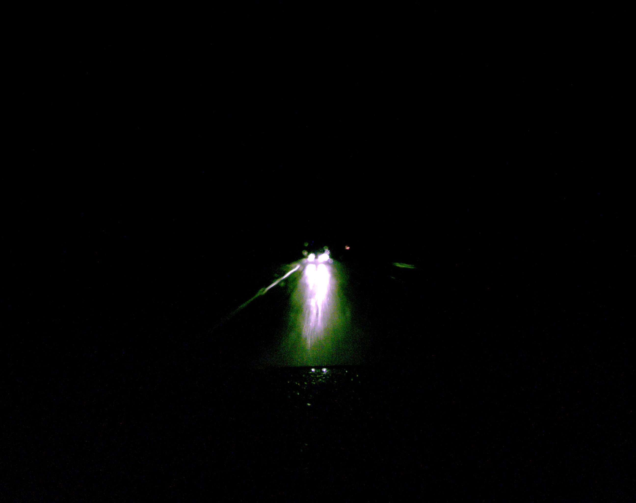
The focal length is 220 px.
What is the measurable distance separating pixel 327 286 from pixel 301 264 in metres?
18.2

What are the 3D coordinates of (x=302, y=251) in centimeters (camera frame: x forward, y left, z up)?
(7832, 598, 78)

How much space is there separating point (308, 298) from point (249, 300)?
6.64 ft

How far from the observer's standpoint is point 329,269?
68.9 ft

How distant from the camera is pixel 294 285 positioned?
37.4 feet

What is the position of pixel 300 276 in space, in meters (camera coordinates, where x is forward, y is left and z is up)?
(15.40, 1.29, -1.54)

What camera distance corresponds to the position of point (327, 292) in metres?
9.11

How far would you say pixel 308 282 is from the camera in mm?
12197

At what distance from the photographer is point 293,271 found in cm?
1898

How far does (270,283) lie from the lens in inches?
409

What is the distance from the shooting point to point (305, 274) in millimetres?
16646

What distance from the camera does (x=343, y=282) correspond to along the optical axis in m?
11.7

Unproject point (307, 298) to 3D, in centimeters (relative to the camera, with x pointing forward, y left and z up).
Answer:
(800, 42, -160)

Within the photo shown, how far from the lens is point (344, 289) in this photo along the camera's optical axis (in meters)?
9.45
